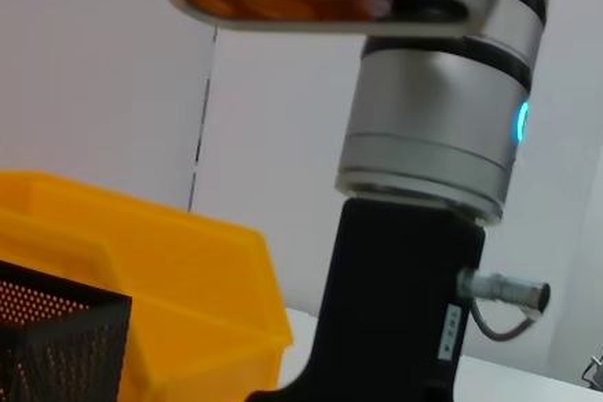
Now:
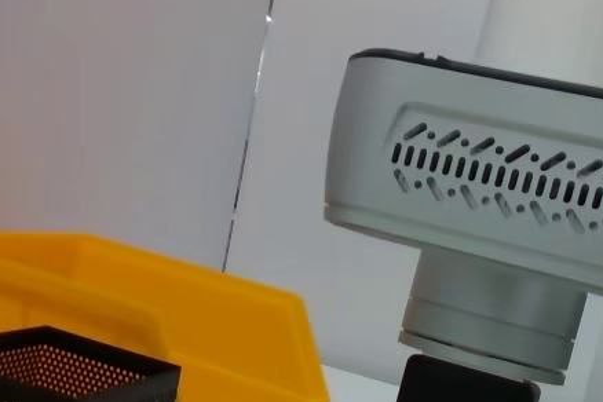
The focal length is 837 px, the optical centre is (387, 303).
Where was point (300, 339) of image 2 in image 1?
[262, 276]
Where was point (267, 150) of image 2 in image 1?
[230, 90]
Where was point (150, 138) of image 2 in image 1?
[106, 75]
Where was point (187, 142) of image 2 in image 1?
[146, 80]
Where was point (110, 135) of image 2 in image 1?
[63, 72]
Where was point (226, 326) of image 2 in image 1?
[186, 265]
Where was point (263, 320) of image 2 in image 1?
[223, 257]
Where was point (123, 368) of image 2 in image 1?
[72, 300]
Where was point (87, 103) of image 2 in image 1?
[37, 38]
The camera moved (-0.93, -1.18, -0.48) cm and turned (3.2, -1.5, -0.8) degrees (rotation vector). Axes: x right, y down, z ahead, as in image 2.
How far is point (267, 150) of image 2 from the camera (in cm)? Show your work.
Same point in image 1: (230, 90)
Lens distortion: small
Without the rotation = (230, 90) rotated by (-3.2, 1.5, 0.8) degrees = (257, 138)
Parallax in y = 138 − 150 = -12 px
Pixels from centre = 138 − 303 = -165 px
Depth = (focal length × move down − pixels from centre × move ahead) / parallax = (837 × (-1.18) − (-165) × (-0.48)) / (-12) = (-987.66 − 79.2) / (-12) = -1066.86 / (-12) = 88.9 cm
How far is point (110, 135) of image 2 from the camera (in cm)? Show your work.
Same point in image 1: (63, 72)
Lens distortion: small
Without the rotation = (63, 72) rotated by (-3.2, 1.5, 0.8) degrees = (95, 119)
Parallax in y = 119 − 135 = -16 px
Pixels from centre = 119 − 303 = -184 px
Depth = (focal length × move down − pixels from centre × move ahead) / parallax = (837 × (-1.18) − (-184) × (-0.48)) / (-16) = (-987.66 − 88.32) / (-16) = -1075.98 / (-16) = 67.2 cm
